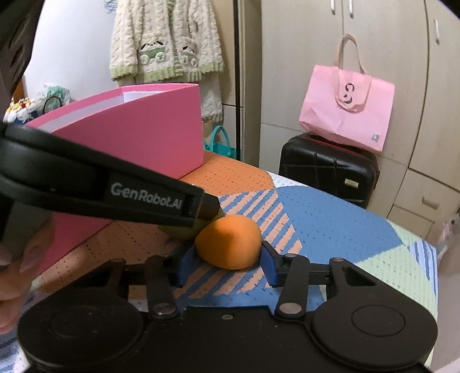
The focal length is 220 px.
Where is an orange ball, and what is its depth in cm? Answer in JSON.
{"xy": [228, 242], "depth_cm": 13.9}
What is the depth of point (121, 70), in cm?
68.2
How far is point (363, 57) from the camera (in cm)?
52.4
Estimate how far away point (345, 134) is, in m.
0.602
